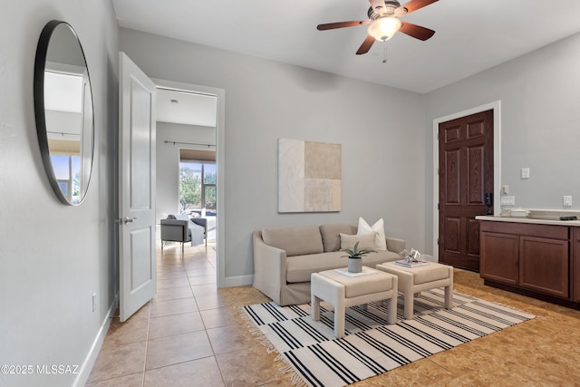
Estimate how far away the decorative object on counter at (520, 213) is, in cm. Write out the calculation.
Endpoints: (510, 212), (529, 212)
Physical size ≈ 23.0 cm
Size in pixels = 529 − 510 = 19 px
Focal length ≈ 300 px
Distance = focal length × physical size / size in pixels = 300 × 23.0 / 19 = 363.2 cm
